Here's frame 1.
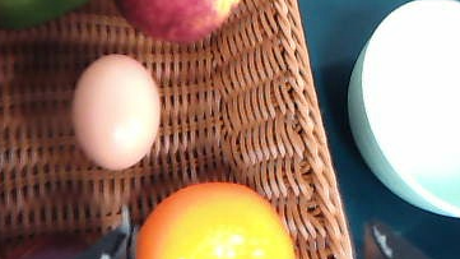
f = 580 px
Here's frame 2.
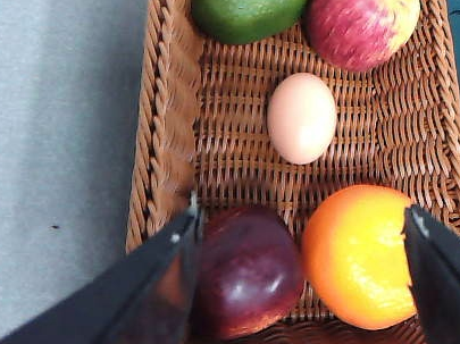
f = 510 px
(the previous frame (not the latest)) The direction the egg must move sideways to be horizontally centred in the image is right.
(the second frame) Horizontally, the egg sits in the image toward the right.
